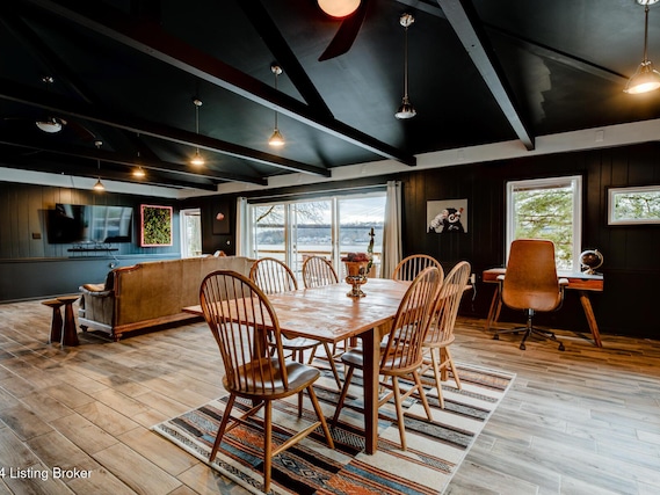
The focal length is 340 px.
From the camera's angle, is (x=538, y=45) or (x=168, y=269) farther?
(x=168, y=269)

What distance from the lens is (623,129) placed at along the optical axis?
3922mm

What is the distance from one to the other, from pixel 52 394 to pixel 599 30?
521cm

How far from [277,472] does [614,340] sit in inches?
163

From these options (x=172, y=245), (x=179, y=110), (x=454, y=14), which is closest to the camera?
(x=454, y=14)

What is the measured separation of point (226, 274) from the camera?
5.11ft

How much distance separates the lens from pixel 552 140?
4358 mm

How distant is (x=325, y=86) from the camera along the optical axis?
4.12 m

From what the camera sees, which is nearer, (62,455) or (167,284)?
(62,455)

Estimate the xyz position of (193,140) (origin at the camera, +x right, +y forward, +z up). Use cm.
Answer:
(-176, 435, 138)

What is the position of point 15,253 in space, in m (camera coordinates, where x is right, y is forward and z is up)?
(-6.04, 6.54, -0.11)

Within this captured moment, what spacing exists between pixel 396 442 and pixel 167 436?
1.36m

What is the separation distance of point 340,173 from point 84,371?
15.9 feet

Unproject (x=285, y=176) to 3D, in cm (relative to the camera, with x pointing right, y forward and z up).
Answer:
(-95, 731, 154)

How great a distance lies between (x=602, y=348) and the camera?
11.8 feet

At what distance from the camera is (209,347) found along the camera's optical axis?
3749mm

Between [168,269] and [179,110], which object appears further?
[179,110]

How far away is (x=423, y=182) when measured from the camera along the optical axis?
545 centimetres

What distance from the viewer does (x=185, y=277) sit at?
15.2 feet

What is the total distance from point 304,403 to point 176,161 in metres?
6.67

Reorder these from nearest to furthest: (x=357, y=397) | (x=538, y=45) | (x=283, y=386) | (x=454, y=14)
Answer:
(x=283, y=386)
(x=454, y=14)
(x=357, y=397)
(x=538, y=45)

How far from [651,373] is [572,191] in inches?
92.9

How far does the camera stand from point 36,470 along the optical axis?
5.75 feet
